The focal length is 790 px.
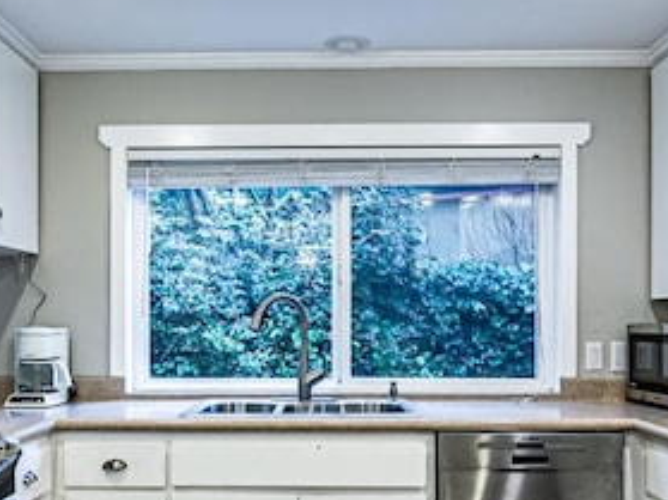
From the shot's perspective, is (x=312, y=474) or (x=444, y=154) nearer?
(x=312, y=474)

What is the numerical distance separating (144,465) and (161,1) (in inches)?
59.6

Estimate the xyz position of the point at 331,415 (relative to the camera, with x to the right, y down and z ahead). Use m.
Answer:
(-0.01, 0.57, 2.69)

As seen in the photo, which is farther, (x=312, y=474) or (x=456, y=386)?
(x=456, y=386)

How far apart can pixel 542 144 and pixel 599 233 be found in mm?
419

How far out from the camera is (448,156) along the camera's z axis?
3239mm

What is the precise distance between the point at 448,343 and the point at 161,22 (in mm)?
1641

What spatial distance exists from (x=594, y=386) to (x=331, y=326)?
3.54 ft

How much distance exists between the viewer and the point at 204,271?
3270 millimetres

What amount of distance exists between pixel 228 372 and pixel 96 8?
1.45 m

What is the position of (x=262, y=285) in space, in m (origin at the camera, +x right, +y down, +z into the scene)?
(-0.30, 0.15, 3.27)

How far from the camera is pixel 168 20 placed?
2.83 m

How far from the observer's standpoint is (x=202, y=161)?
10.6 feet

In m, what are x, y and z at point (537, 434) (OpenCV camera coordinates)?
(0.65, 0.59, 2.49)

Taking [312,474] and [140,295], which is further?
[140,295]

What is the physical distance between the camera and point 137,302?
10.6ft

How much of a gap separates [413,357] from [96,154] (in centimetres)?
152

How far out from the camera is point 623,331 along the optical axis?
317cm

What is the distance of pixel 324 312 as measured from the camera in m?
3.26

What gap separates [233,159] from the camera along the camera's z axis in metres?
3.24

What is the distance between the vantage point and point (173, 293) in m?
3.26
